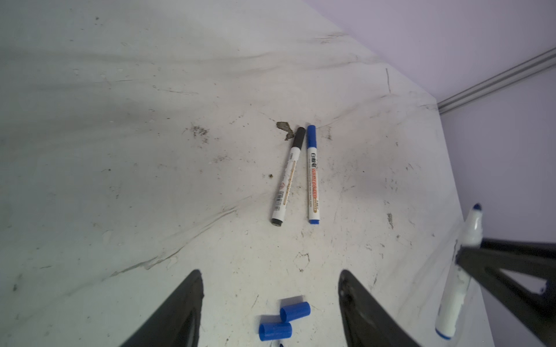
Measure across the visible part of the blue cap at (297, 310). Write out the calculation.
Actual size ≈ 3.6 cm
Edge pixels: (280, 315), (310, 308)
Size in pixels = √((310 − 280)² + (315 − 308)²) = 31 px
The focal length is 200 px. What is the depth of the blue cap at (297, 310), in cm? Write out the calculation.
Depth = focal length × actual size / size in pixels = 200 × 3.6 / 31 = 23.2 cm
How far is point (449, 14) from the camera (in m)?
0.402
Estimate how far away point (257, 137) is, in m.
0.258
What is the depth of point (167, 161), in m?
0.198
